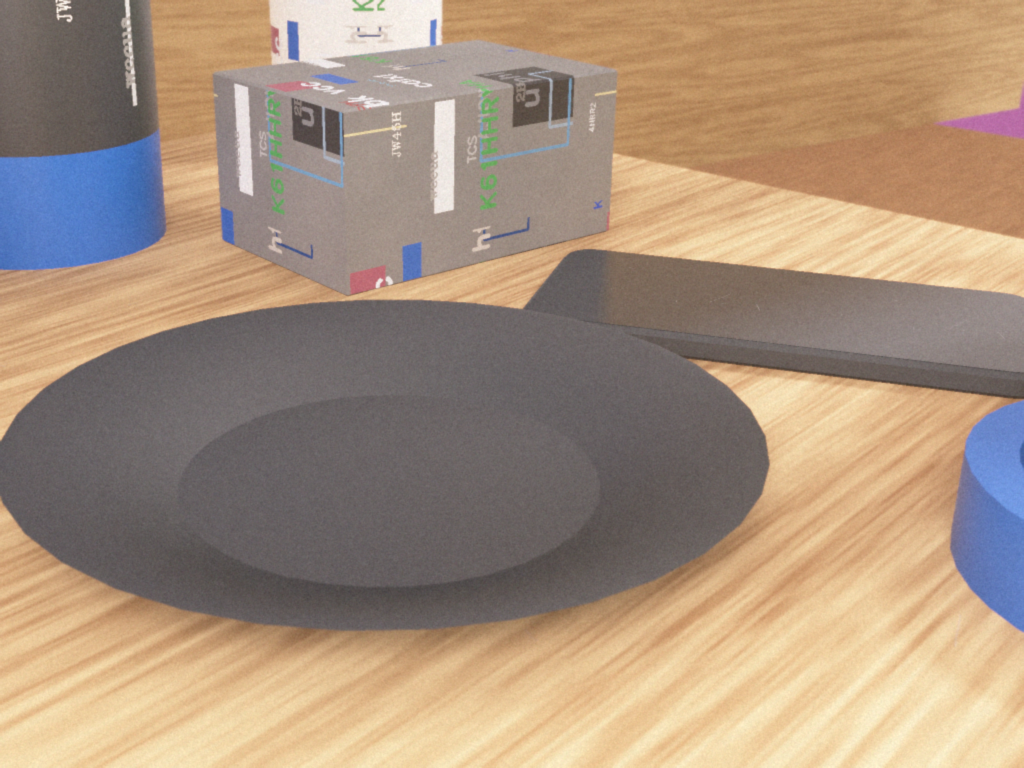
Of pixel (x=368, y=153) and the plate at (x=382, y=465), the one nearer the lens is the plate at (x=382, y=465).
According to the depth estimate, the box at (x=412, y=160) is 47.8 cm from the camera.
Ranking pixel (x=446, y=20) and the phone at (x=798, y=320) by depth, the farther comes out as pixel (x=446, y=20).
